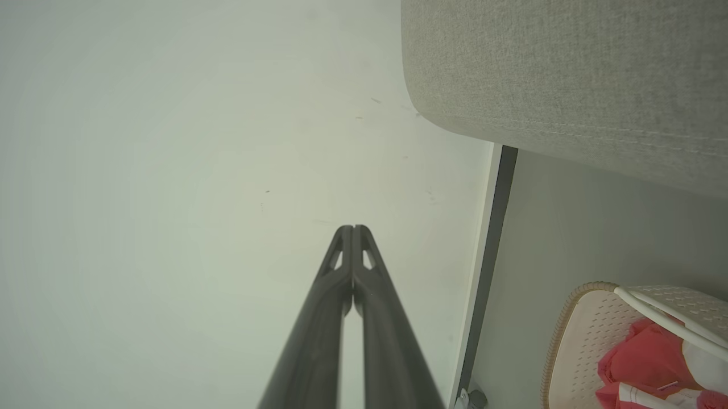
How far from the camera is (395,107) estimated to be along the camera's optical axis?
0.569 meters

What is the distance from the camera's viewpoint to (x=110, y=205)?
591 millimetres

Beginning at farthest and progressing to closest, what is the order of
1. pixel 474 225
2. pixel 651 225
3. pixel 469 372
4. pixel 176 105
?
pixel 469 372, pixel 474 225, pixel 176 105, pixel 651 225

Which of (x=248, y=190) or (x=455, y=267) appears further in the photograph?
(x=455, y=267)

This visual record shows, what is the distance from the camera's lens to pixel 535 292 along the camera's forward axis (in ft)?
2.163

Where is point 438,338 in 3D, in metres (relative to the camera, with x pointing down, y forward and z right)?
(0.451, 0.909, 0.255)

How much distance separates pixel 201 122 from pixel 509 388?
3.437 feet

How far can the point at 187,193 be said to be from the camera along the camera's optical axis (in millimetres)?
607

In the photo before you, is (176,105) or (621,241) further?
(176,105)

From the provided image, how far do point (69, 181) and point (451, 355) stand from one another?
1168 millimetres

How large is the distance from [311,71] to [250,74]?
0.115m

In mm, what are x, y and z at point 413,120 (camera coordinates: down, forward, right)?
(-176, 582, 109)

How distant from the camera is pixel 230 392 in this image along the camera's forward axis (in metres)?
0.813

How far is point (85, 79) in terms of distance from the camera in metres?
0.482

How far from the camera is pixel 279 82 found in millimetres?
528

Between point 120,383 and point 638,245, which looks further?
point 120,383

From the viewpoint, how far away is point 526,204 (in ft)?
2.183

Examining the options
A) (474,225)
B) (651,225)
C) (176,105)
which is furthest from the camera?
(474,225)

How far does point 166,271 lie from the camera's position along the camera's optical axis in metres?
0.688

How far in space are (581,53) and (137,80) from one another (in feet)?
2.173

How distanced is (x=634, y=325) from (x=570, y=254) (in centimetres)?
20.4

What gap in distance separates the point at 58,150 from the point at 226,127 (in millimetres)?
343

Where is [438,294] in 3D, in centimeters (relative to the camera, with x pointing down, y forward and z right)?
(27.3, 82.2, 22.8)
